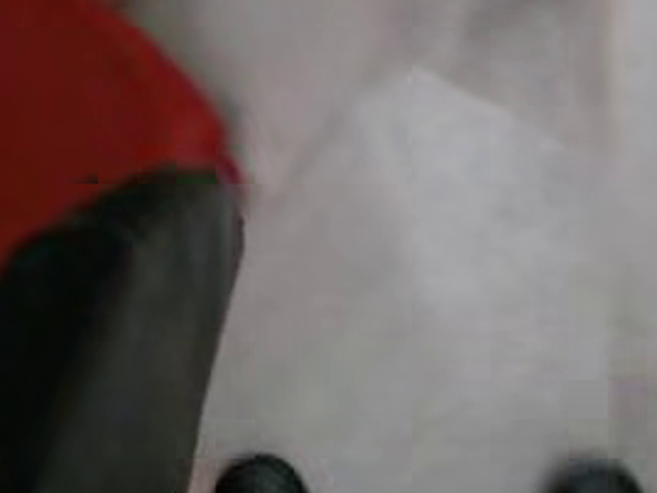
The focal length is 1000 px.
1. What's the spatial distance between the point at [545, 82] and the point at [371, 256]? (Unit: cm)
Best guess: 16.4cm.
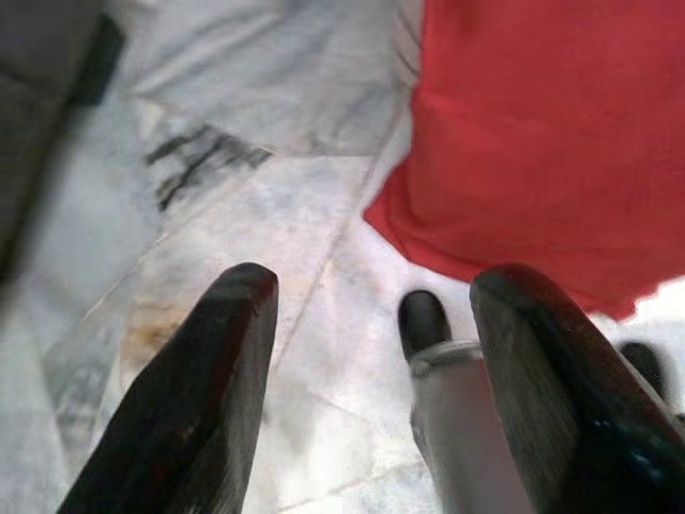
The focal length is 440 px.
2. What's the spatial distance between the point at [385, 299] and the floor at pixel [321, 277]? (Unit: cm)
Best guess: 9.9cm.
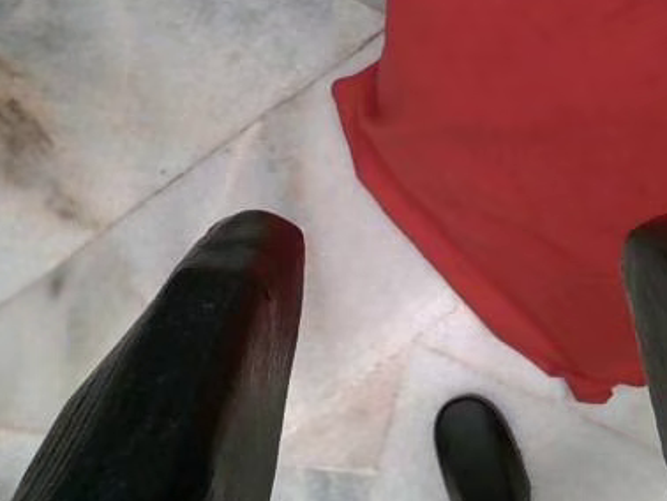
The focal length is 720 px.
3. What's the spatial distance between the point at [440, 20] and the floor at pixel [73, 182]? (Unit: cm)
Best guess: 46.6cm.
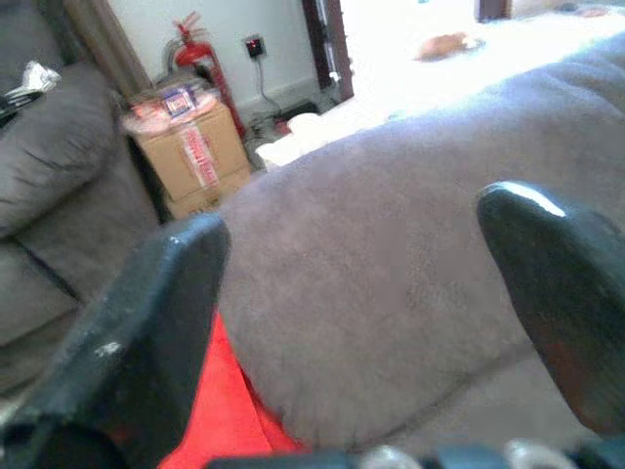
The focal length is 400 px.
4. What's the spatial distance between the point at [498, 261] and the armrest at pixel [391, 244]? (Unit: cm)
Best guess: 22.5cm.
